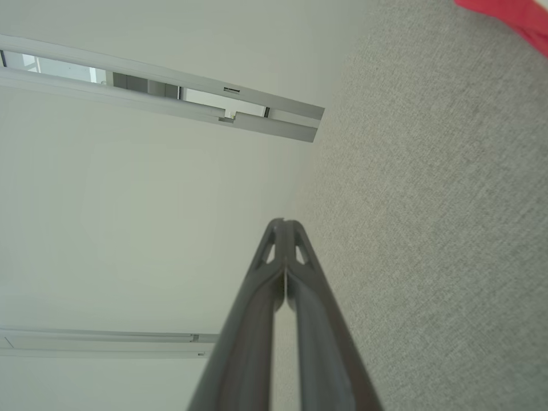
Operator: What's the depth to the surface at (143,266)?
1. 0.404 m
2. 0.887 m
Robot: 2
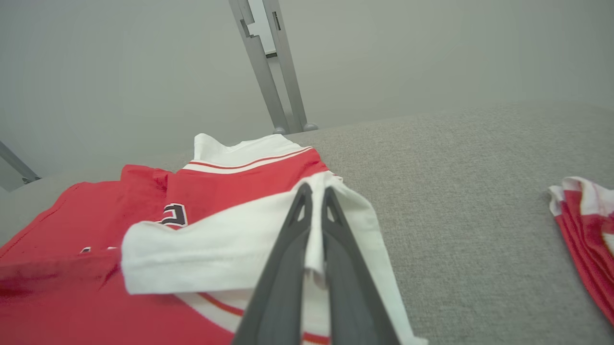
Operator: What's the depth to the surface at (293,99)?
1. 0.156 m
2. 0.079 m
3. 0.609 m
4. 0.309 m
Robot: 3
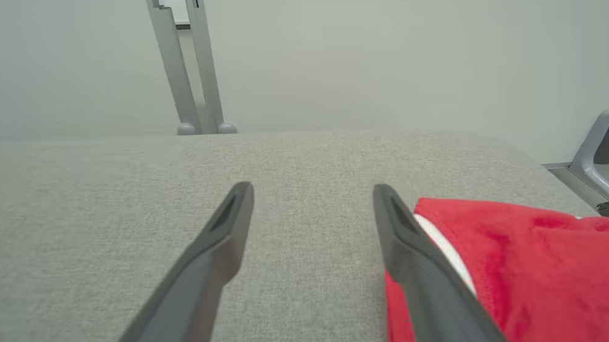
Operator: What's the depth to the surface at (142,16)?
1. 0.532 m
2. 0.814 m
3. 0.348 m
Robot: 1
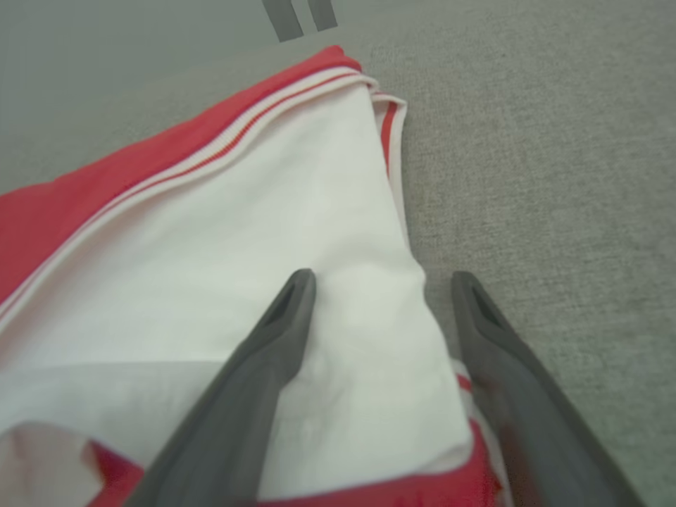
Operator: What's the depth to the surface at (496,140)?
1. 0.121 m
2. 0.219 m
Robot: 1
